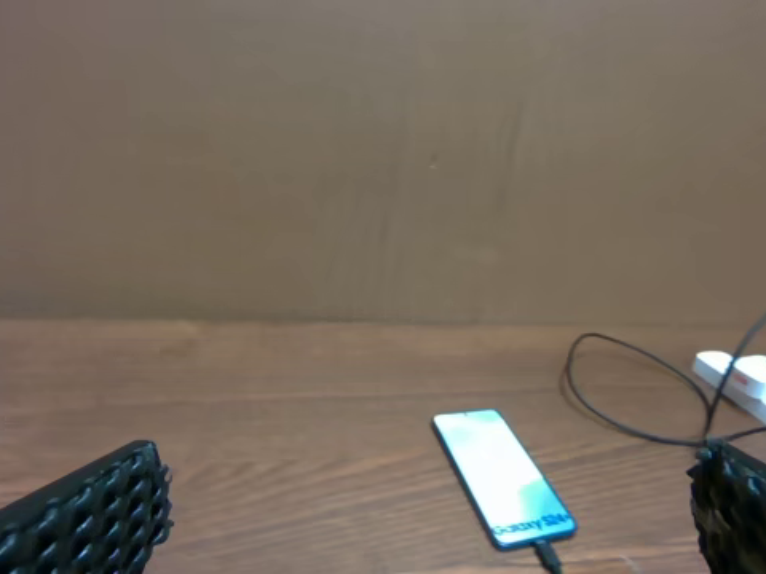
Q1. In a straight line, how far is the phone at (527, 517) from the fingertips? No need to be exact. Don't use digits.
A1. thirty-seven centimetres

